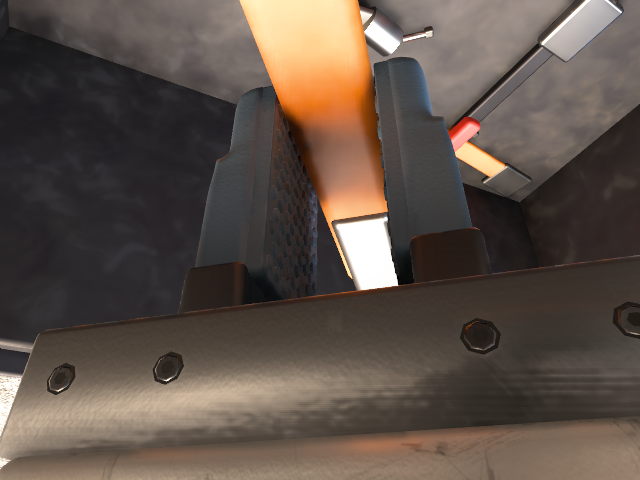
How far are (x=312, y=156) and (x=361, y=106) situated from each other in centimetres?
1.9

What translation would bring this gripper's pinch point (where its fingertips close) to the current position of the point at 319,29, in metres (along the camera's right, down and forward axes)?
(-0.006, -0.012, -0.034)

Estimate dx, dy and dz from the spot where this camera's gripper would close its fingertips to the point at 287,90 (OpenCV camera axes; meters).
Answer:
(-0.013, -0.004, -0.022)

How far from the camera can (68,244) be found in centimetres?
35.5

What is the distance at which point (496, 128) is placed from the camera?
53.7 cm

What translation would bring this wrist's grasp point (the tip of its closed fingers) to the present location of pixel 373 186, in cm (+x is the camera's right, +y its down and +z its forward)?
(0.9, 1.4, 0.2)

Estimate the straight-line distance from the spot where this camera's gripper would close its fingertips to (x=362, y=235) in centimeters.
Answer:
3.2

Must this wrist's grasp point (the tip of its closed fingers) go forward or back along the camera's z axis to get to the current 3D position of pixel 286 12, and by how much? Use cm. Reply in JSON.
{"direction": "back", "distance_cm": 3.7}

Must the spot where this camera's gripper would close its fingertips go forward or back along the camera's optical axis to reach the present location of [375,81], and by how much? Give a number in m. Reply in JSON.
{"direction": "back", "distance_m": 0.021}

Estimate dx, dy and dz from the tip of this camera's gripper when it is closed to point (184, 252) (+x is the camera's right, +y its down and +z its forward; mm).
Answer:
(-114, 38, 263)

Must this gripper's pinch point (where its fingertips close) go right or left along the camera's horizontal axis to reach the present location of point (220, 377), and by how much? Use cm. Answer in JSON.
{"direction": "left", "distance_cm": 1.9}

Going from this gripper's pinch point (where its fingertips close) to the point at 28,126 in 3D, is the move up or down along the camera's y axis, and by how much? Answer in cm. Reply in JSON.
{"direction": "up", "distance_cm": 6.3}

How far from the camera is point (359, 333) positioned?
6.6 centimetres

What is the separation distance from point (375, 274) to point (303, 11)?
0.092 meters

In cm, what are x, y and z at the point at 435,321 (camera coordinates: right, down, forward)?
(1.5, 1.1, 6.4)

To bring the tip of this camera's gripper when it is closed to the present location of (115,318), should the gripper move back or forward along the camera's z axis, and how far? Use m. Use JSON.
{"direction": "forward", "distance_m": 0.213}

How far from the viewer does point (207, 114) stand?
48.6 centimetres

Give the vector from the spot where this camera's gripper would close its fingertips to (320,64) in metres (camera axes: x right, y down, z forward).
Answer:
(-0.006, -0.008, -0.028)

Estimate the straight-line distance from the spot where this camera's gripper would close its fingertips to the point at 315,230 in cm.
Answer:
2.7

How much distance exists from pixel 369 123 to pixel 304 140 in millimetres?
16
